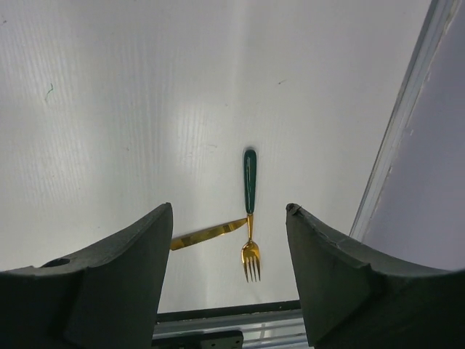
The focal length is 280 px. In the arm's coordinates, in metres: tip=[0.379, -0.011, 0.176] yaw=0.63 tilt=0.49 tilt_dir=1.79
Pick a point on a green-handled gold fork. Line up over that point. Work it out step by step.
Green-handled gold fork: pixel (251, 252)
Going straight down, the gripper lands at: (196, 124)
Error right in the image ≈ 0.065 m
Error up in the image ≈ -0.181 m
Image right, in the arm's axes = (cos(yaw), sin(yaw)) = (cos(0.63), sin(0.63)) = (0.808, 0.589)
Image up, in the arm's axes = (-sin(yaw), cos(yaw)) = (-0.589, 0.808)
Move = error right · image right + error up · image up = 0.065 · (0.808, 0.589) + (-0.181) · (-0.589, 0.808) = (0.159, -0.108) m
New position = tip + move = (0.379, -0.011) + (0.159, -0.108) = (0.538, -0.119) m
Distance to move = √(0.159² + (-0.108)²) = 0.192 m
Lined up already (within 0.02 m)? 0.192 ≥ 0.02, so no
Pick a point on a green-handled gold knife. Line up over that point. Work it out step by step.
Green-handled gold knife: pixel (202, 235)
Going straight down, the gripper lands at: (196, 124)
Error right in the image ≈ 0.000 m
Error up in the image ≈ -0.143 m
Image right, in the arm's axes = (cos(yaw), sin(yaw)) = (cos(0.63), sin(0.63)) = (0.808, 0.589)
Image up, in the arm's axes = (-sin(yaw), cos(yaw)) = (-0.589, 0.808)
Move = error right · image right + error up · image up = 0.000 · (0.808, 0.589) + (-0.143) · (-0.589, 0.808) = (0.084, -0.116) m
New position = tip + move = (0.379, -0.011) + (0.084, -0.116) = (0.463, -0.127) m
Distance to move = √(0.084² + (-0.116)²) = 0.143 m
Lined up already (within 0.02 m)? 0.143 ≥ 0.02, so no
